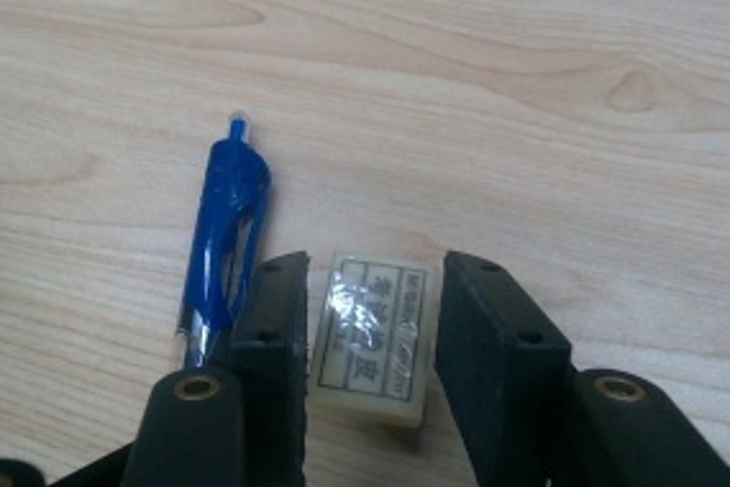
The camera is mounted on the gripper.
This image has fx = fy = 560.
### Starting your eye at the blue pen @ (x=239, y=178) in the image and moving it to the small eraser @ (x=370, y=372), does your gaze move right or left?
Right

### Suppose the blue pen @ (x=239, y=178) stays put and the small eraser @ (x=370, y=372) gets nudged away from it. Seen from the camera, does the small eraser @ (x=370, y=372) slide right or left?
Right

